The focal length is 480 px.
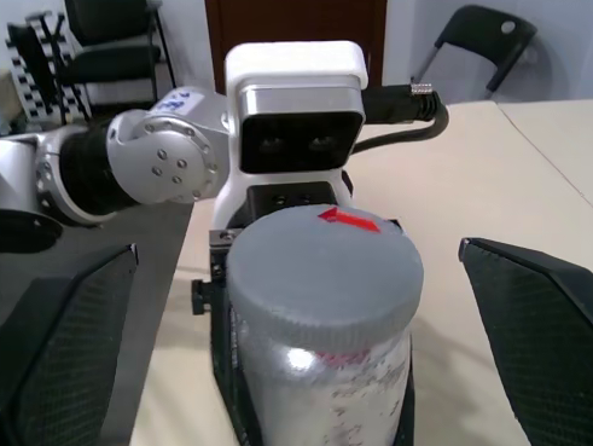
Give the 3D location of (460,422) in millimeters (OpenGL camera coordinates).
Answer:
(99, -120, -298)

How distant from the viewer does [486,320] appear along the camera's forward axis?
96 mm

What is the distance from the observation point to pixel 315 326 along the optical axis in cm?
10.5

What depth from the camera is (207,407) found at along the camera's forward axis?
0.306m

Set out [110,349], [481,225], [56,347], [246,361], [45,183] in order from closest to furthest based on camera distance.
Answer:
1. [56,347]
2. [110,349]
3. [246,361]
4. [45,183]
5. [481,225]

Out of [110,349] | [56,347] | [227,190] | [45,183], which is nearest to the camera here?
[56,347]

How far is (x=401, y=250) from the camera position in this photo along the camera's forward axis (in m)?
0.124

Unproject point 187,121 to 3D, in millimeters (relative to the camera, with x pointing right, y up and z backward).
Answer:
(-58, 54, -251)

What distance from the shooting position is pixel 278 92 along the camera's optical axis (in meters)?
0.152

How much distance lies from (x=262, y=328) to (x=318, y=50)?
0.095 m

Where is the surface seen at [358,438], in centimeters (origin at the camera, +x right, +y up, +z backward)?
(1.6, -5.6, -12.6)

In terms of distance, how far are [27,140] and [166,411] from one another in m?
0.194

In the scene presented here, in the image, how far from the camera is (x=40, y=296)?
69mm

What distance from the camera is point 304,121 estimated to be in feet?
0.514

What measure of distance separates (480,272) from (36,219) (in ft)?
0.898

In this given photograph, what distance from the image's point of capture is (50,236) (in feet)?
0.981

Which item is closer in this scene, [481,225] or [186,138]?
[186,138]

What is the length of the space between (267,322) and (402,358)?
0.037 meters

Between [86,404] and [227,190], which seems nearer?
[86,404]

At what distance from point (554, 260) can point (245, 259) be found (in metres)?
0.069

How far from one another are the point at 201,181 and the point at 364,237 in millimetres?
156

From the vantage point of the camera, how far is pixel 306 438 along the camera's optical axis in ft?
0.410

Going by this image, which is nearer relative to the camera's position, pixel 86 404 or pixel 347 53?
pixel 86 404
